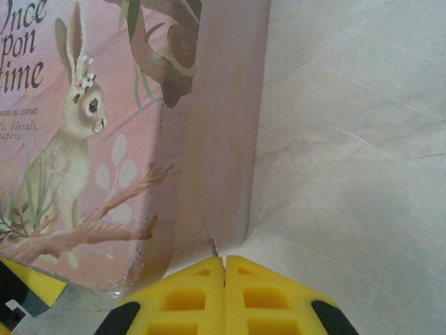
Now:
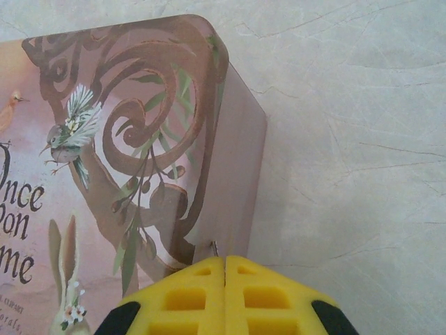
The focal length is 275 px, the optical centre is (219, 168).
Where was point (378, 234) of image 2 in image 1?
[341, 30]
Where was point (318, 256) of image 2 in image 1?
[287, 68]
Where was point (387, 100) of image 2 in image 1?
out of view
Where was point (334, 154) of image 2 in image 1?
out of view
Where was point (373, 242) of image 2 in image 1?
[336, 39]
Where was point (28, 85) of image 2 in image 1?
out of view
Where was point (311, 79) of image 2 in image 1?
out of view
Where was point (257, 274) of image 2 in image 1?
on the gripper
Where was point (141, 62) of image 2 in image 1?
out of view
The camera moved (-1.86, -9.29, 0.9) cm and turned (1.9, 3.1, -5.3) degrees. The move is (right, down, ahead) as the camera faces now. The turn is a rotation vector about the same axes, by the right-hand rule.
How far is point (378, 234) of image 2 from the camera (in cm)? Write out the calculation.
In image 1: (341, 30)
Lens distortion: small
Without the rotation = (341, 30) rotated by (-1.9, -3.1, 5.3) degrees = (333, 55)
Shift in y = 55 - 234 = -179 px
Pixels from centre = 55 - 168 = -113 px
Depth = (focal length * move down - pixels from centre * move ahead) / shift = (275 * (-9.29) - (-113) * 0.9) / (-179) = (-2554.75 - (-101.7)) / (-179) = -2453.05 / (-179) = 13.7 cm
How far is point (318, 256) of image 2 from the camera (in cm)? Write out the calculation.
In image 1: (287, 68)
Lens distortion: small
Without the rotation = (287, 68) rotated by (-1.9, -3.1, 5.3) degrees = (279, 85)
Shift in y = 85 - 256 = -171 px
Pixels from centre = 85 - 168 = -83 px
Depth = (focal length * move down - pixels from centre * move ahead) / shift = (275 * (-9.29) - (-83) * 0.9) / (-171) = (-2554.75 - (-74.7)) / (-171) = -2480.05 / (-171) = 14.5 cm
